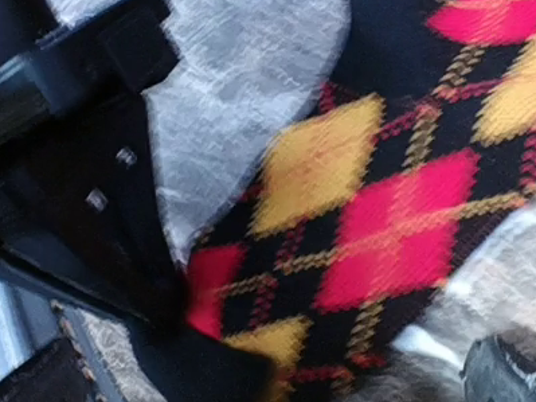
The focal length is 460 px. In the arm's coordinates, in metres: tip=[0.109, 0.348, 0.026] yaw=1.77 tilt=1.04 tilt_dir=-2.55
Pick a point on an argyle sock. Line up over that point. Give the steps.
Argyle sock: pixel (462, 89)
Going straight down, the gripper lands at: (335, 365)
Error right in the picture ≈ 0.046 m
Error up in the picture ≈ 0.073 m
Picture right, in the arm's axes = (cos(yaw), sin(yaw)) = (cos(1.77), sin(1.77)) = (-0.198, 0.980)
Picture up, in the arm's axes = (-sin(yaw), cos(yaw)) = (-0.980, -0.198)
Move = error right · picture right + error up · picture up = 0.046 · (-0.198, 0.980) + 0.073 · (-0.980, -0.198) = (-0.081, 0.031) m
Goal = tip + move = (0.109, 0.348) + (-0.081, 0.031) = (0.028, 0.379) m
Distance to move = √((-0.081)² + 0.031²) = 0.087 m
Lined up to begin with (within 0.02 m)? 0.087 ≥ 0.02, so no
